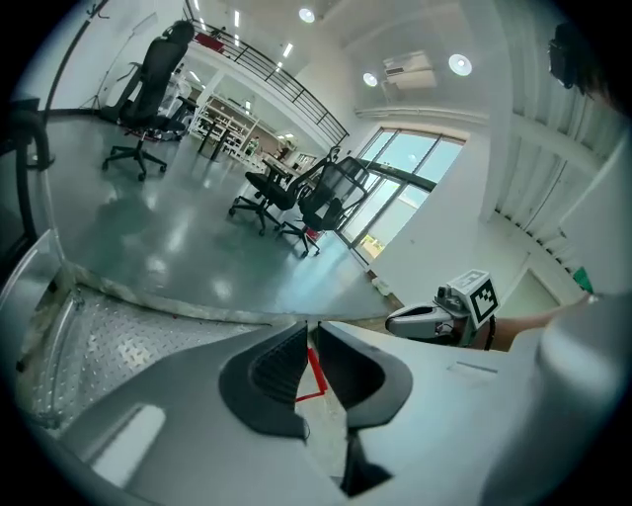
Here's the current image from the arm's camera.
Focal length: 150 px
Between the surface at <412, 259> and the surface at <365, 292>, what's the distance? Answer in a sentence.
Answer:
They're about 1.32 m apart.
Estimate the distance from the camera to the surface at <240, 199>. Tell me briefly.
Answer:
Looks like 1.65 m.
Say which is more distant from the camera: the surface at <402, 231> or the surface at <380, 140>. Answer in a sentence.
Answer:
The more distant is the surface at <380, 140>.
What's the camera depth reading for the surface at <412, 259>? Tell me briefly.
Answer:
2.65 m or so.
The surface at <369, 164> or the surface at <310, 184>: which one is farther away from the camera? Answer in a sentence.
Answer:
It would be the surface at <369, 164>.
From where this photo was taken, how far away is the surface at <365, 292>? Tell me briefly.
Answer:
Close to 2.19 m.
